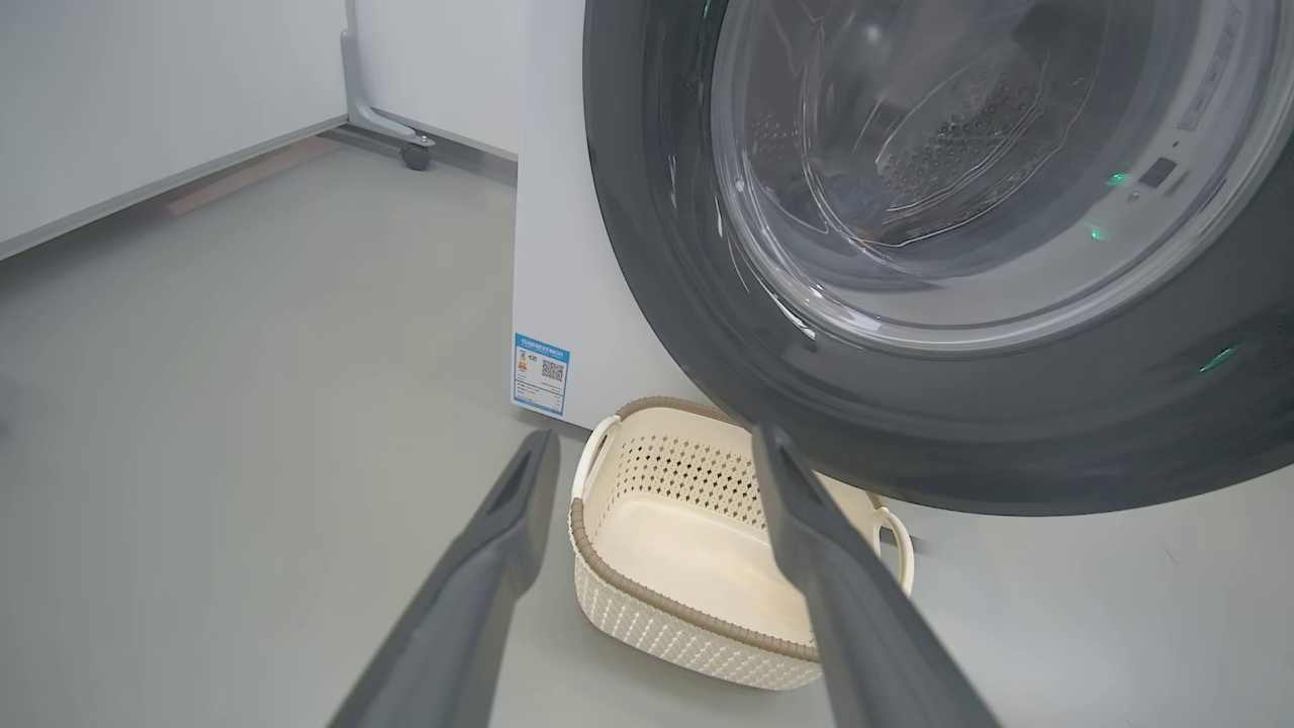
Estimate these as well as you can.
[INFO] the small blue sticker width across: 6.0 cm
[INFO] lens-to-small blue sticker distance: 53.2 cm
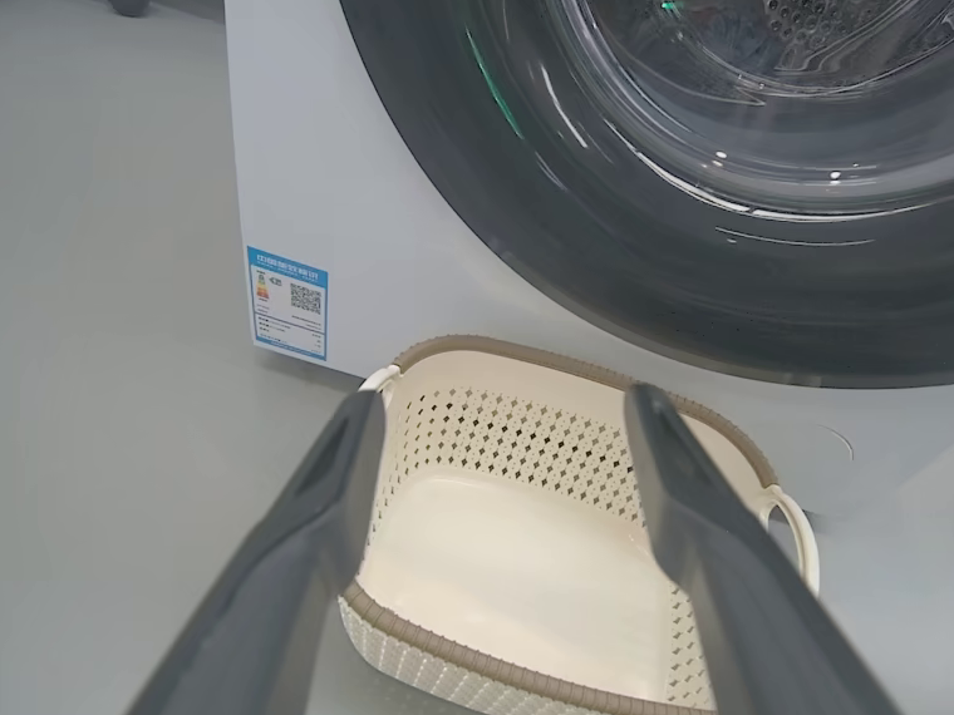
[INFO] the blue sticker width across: 6.0 cm
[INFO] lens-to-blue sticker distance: 45.8 cm
